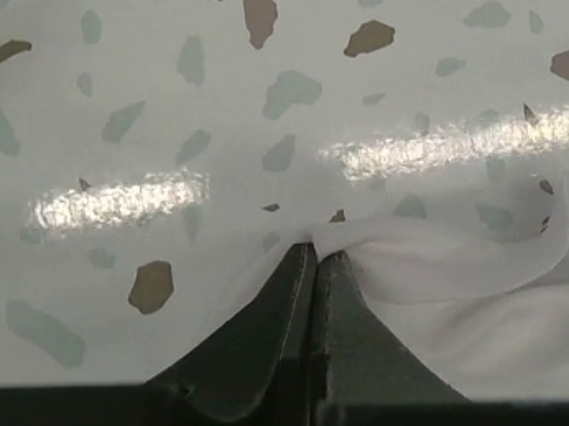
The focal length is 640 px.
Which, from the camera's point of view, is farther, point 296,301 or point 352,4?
point 352,4

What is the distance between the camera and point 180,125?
8.96 inches

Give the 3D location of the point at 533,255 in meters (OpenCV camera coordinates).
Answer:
(0.088, 0.015, 0.221)

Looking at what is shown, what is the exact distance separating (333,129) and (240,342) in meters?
0.144

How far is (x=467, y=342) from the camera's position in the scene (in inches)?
8.74

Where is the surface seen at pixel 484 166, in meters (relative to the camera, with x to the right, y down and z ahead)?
(0.072, -0.016, 0.224)

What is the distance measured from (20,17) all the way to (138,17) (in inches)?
1.60

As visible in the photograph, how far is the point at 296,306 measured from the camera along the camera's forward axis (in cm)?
10.6

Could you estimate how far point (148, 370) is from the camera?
0.231 meters

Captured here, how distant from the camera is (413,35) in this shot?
0.733ft

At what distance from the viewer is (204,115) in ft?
0.745

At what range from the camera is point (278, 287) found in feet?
0.380

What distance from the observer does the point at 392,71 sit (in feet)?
0.735

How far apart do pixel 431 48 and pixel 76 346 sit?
6.35 inches

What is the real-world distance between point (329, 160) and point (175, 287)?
0.227 ft

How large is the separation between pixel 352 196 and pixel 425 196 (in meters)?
0.026

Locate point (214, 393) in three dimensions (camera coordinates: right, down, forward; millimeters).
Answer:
(-7, 20, 74)

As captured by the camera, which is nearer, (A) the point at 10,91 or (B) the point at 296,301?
(B) the point at 296,301

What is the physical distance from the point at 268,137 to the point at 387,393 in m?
0.160

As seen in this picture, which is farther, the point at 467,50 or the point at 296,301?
the point at 467,50

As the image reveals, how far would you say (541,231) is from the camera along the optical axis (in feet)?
0.735
